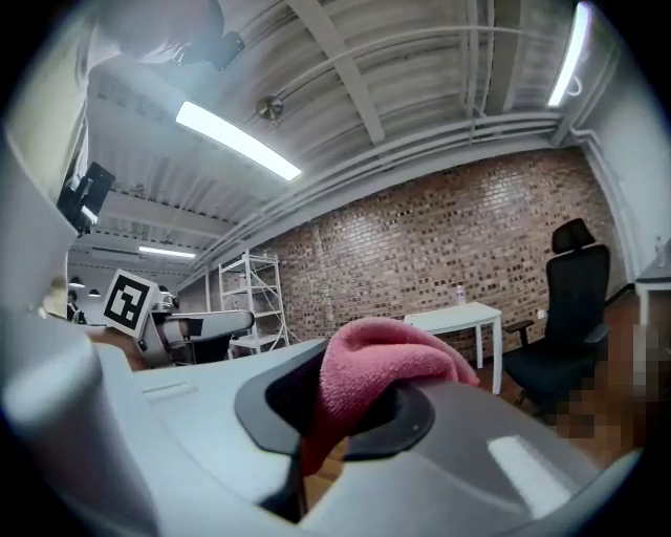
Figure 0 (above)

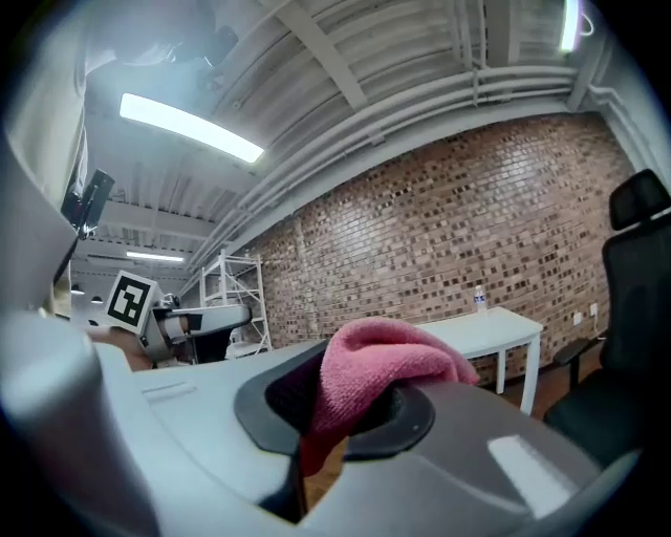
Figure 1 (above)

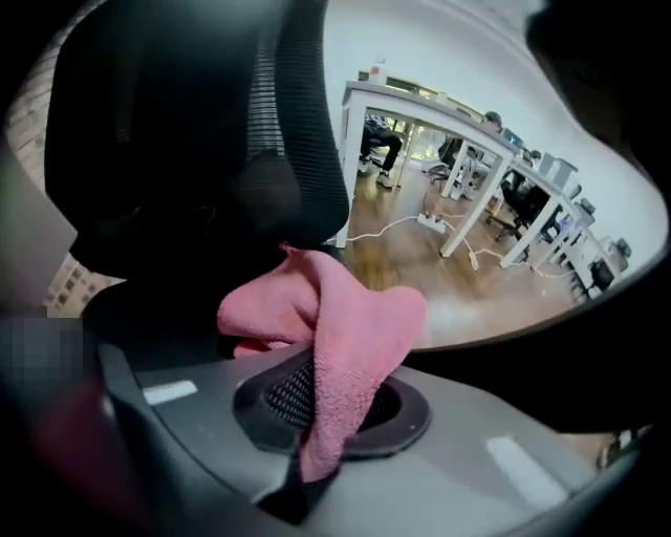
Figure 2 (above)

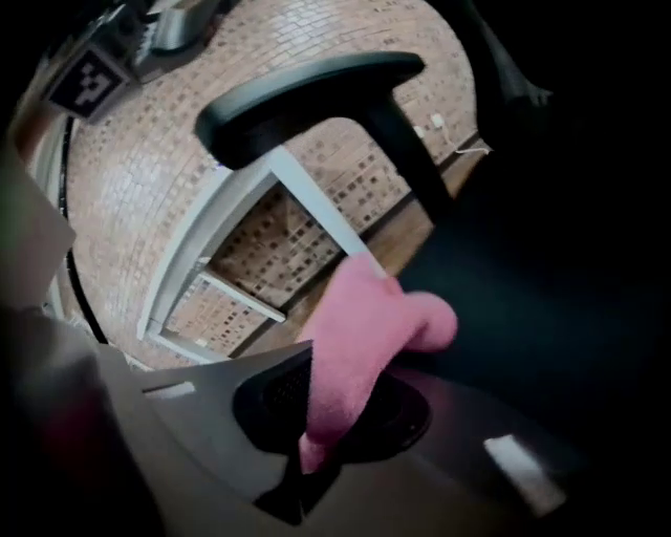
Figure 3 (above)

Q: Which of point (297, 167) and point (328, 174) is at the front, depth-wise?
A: Point (297, 167) is closest.
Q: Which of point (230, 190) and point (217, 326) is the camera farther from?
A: I think point (217, 326).
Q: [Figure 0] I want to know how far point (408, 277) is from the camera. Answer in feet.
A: Around 5.5 ft.
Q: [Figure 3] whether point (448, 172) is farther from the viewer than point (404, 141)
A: yes
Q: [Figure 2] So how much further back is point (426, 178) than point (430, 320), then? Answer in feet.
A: Point (426, 178) is farther by 4.0 ft.
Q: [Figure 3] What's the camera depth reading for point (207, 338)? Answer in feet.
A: Roughly 3.5 ft from the viewpoint.
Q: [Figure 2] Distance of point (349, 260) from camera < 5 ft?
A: yes
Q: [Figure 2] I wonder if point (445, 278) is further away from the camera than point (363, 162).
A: no
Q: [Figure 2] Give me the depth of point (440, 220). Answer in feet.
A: 3.7 ft from the camera.
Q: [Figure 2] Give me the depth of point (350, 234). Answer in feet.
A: It's about 3.3 ft away.
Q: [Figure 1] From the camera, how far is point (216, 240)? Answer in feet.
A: 8.1 ft or so.
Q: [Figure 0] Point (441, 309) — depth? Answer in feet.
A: Approximately 4.7 ft.
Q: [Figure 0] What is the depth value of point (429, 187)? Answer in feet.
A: Around 5.3 ft.
